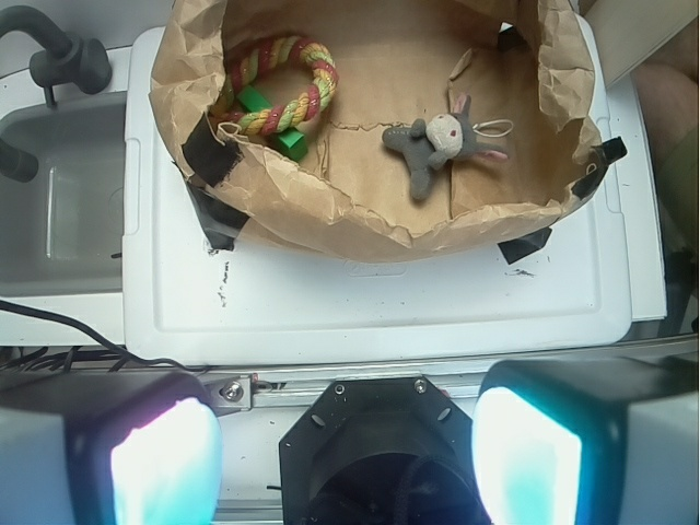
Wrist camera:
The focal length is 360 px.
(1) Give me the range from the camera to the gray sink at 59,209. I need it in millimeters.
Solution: It's about 298 mm away.
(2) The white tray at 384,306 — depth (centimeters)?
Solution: 28 cm, roughly.
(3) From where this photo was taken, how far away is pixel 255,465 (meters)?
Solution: Pixel 255,465 sits about 0.27 m away.
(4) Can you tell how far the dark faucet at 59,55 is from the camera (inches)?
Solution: It's 11 in away.
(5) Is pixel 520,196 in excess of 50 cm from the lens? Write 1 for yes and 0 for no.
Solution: 0
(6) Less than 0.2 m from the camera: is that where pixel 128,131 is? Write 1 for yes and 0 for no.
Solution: 0
